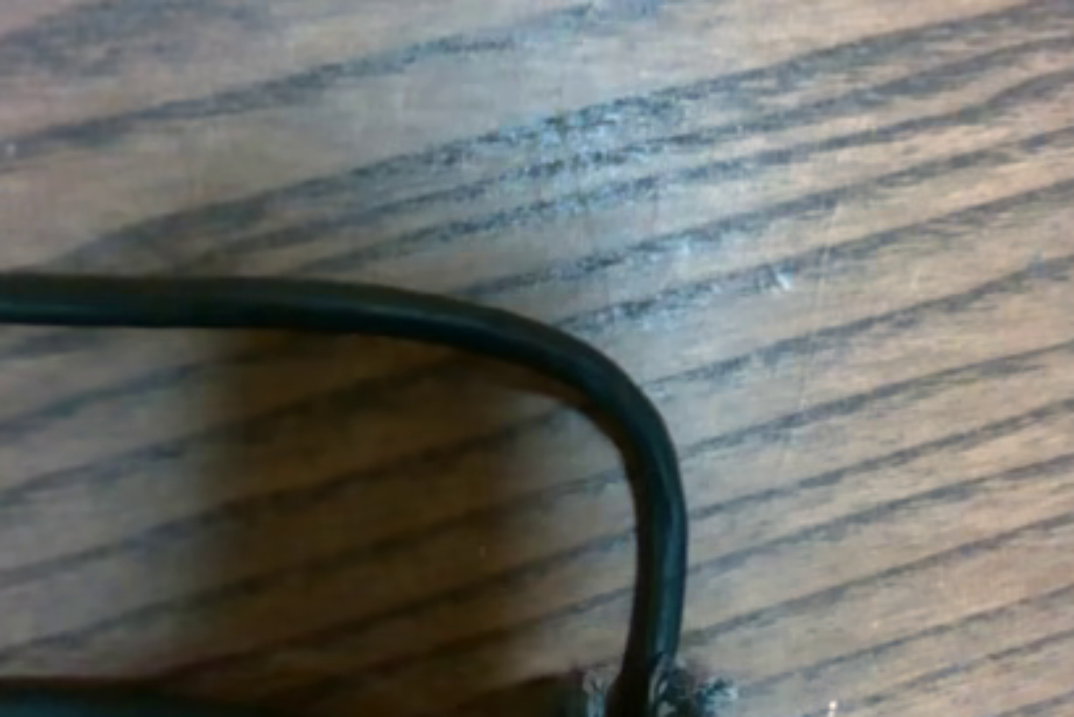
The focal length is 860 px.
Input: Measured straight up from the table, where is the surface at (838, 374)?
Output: Roughly 0.0 cm
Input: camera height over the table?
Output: Roughly 9.4 cm
